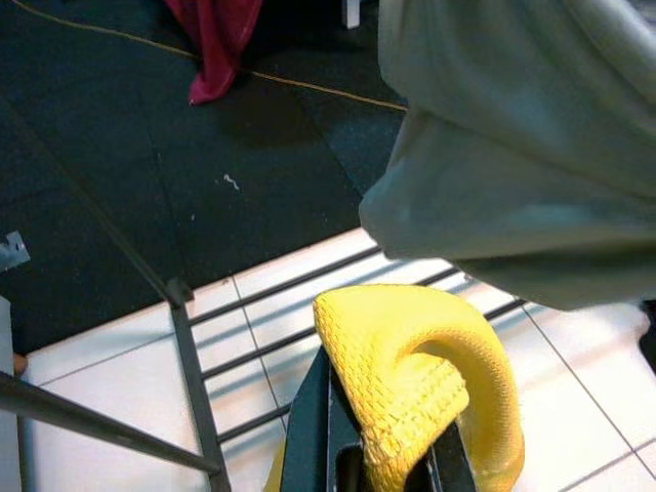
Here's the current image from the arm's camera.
### Which is the far one, the spot at <325, 309> or the spot at <253, 308>?
a: the spot at <325, 309> b: the spot at <253, 308>
b

### Which of these is closer to the viewer: the spot at <395, 380> or the spot at <562, 454>?
a: the spot at <395, 380> b: the spot at <562, 454>
a

### How far does the spot at <620, 375> lie from the point of view of this shot?
a: 168.6 cm b: 18.8 cm c: 39.1 cm d: 81.2 cm
d

### What's the camera depth reading for the spot at <366, 433>?
a: 6.7 cm b: 3.3 cm
a

